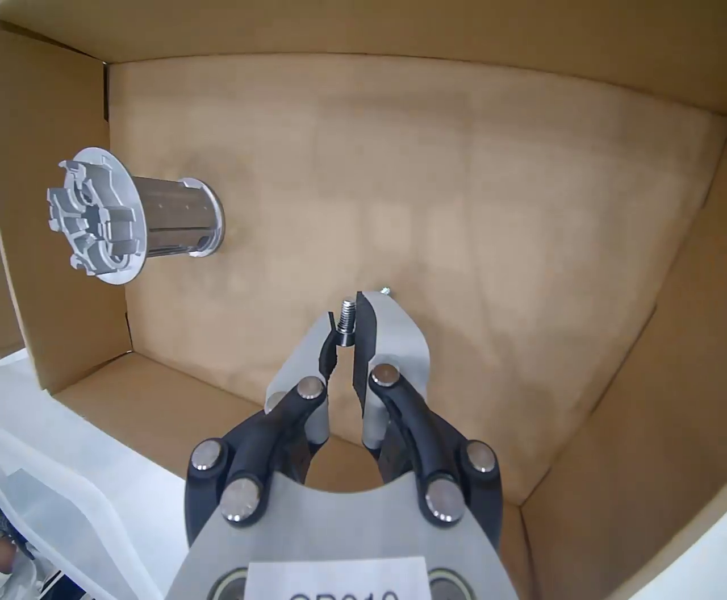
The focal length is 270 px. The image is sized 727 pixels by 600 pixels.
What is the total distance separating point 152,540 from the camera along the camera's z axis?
0.466 ft

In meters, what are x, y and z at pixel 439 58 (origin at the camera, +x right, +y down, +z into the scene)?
(0.032, -0.093, 0.101)

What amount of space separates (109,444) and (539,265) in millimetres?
246

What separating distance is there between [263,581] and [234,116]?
176 mm

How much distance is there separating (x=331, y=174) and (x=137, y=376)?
0.21m

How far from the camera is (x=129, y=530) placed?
13.0 centimetres

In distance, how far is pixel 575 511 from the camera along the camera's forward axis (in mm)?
111

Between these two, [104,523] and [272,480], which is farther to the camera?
[104,523]

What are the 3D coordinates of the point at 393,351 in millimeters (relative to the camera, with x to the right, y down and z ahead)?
(11, 18, 88)

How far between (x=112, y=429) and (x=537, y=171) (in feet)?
0.85

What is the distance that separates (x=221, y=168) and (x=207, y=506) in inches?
6.04

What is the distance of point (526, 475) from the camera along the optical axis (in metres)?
0.14

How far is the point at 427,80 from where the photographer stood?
103 mm

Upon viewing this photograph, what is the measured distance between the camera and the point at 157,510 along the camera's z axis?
0.473 ft

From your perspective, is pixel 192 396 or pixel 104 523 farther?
pixel 192 396

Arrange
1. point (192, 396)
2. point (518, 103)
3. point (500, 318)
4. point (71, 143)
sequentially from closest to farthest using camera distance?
point (518, 103), point (500, 318), point (71, 143), point (192, 396)

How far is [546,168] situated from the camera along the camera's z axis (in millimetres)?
99

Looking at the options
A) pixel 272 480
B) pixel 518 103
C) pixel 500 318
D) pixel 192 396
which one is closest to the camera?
pixel 272 480

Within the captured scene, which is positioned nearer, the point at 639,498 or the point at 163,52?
the point at 639,498

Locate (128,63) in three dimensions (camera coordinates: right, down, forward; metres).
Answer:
(-0.137, -0.139, 0.146)

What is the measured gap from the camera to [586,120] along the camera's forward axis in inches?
3.55

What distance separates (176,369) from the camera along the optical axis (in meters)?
0.21

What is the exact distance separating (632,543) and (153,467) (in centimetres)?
22.0
